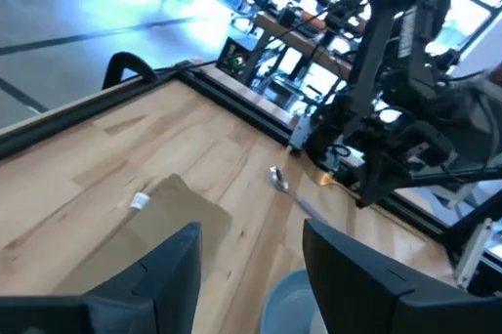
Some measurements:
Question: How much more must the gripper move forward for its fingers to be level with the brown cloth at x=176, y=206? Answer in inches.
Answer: 11.4 inches along the approach axis.

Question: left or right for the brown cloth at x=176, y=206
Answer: I'd say left.

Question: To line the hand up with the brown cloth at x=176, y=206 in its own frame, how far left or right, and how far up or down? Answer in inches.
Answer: Shift 2.8 inches to the left and 4.8 inches down.

